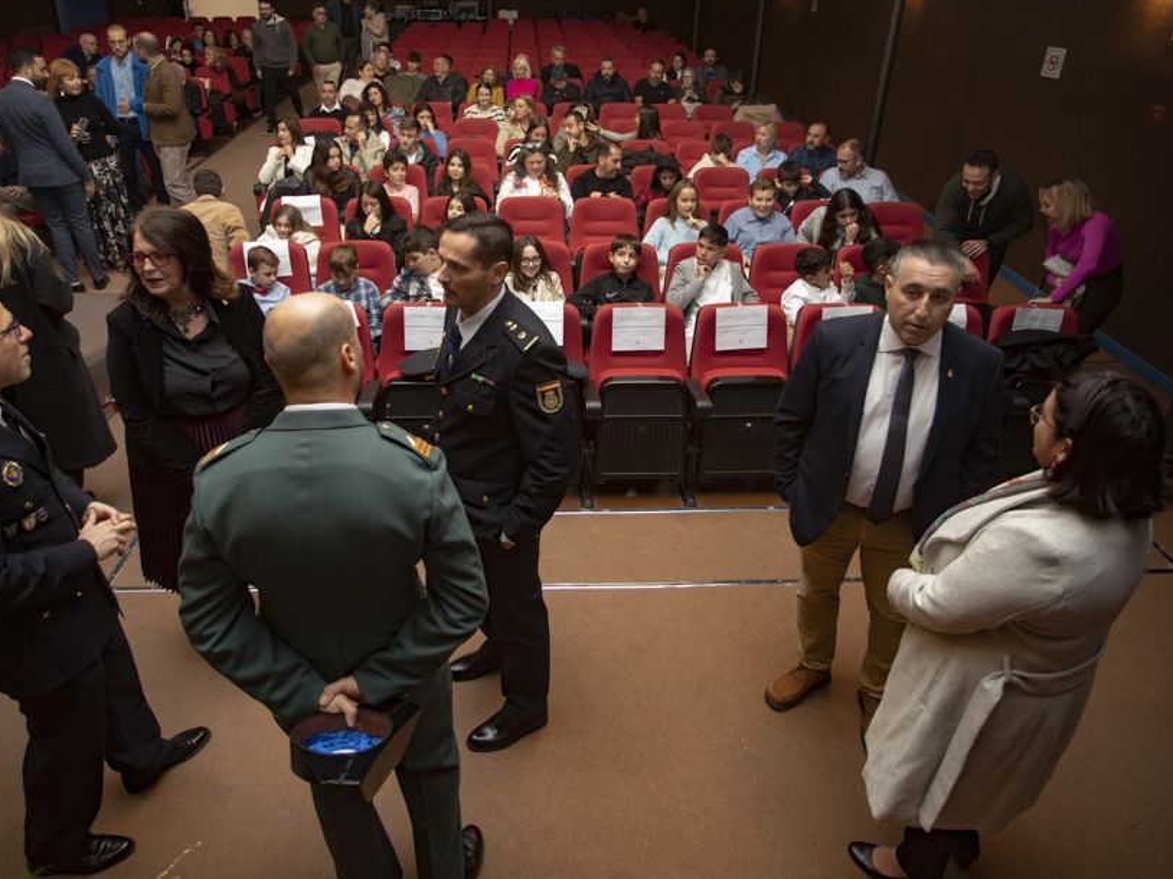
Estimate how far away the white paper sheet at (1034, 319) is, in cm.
401.6
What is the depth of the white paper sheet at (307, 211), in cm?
564.8
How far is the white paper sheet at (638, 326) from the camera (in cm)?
403.5
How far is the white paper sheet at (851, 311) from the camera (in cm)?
375.0
